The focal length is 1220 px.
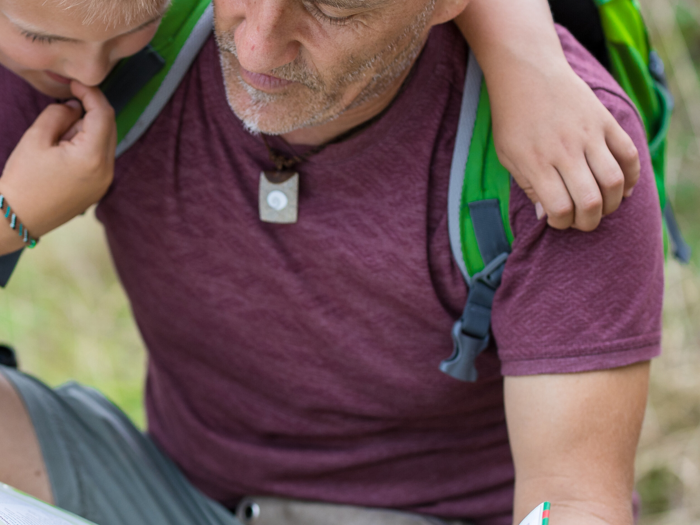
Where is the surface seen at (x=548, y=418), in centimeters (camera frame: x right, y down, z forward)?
(26, 21, 168)

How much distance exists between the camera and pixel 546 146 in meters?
1.62

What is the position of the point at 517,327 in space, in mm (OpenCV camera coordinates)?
(225, 88, 1701)

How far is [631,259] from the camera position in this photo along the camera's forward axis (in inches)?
66.9

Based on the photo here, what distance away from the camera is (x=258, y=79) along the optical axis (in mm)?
1635

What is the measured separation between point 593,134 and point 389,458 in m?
0.63

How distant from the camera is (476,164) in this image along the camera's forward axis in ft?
5.77

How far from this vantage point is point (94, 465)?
1966 millimetres

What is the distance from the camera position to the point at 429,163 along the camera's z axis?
1.79m

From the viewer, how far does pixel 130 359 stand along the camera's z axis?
12.6 ft

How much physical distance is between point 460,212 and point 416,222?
68mm

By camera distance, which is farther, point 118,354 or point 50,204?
point 118,354

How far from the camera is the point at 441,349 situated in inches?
72.7

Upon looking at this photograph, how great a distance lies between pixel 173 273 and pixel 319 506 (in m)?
0.45

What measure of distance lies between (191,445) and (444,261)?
0.59 m

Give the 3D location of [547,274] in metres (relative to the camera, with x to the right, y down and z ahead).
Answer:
(0.26, 0.02, 1.69)

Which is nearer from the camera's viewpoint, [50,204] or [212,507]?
[50,204]

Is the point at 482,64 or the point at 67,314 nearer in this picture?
the point at 482,64

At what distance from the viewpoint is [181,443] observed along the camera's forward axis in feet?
6.88

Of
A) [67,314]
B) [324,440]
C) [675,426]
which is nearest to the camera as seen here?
[324,440]

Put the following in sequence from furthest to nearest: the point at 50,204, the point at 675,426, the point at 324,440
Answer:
the point at 675,426 → the point at 324,440 → the point at 50,204

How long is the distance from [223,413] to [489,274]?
0.54 metres

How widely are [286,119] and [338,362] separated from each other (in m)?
0.42
